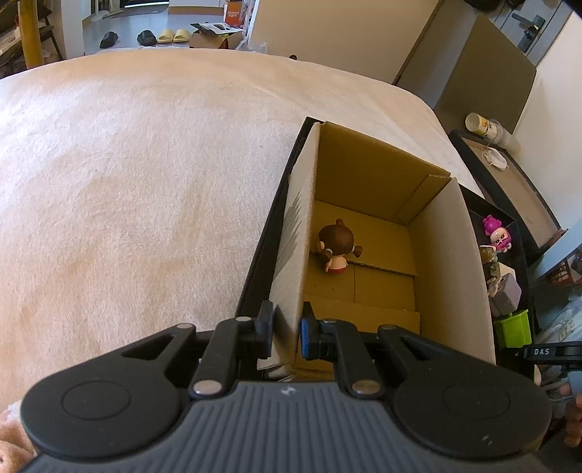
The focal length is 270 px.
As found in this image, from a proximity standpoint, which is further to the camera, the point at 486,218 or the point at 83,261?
the point at 486,218

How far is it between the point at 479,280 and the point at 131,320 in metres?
0.276

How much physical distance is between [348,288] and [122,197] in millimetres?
242

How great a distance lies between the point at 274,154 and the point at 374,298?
0.207 meters

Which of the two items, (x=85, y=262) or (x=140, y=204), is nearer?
(x=85, y=262)

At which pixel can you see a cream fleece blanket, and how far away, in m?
(138,174), 0.258 m

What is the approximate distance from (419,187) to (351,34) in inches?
55.39

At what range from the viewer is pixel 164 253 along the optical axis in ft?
0.726

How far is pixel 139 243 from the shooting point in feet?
0.715

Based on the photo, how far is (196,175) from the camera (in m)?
0.276

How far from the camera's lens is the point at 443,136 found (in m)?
0.469

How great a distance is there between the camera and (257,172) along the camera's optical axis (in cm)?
30.1

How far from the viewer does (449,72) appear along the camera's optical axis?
0.550 m

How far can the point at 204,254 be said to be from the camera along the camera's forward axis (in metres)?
0.232

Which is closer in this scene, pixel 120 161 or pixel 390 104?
pixel 120 161

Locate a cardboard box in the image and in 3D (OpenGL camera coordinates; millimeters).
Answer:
(367,203), at (85, 43, -277)

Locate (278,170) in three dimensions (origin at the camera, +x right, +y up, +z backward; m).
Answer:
(-0.010, 0.087, -0.312)

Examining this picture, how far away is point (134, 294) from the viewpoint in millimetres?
194

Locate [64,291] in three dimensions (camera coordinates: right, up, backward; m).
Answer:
(-0.194, -0.041, -0.173)
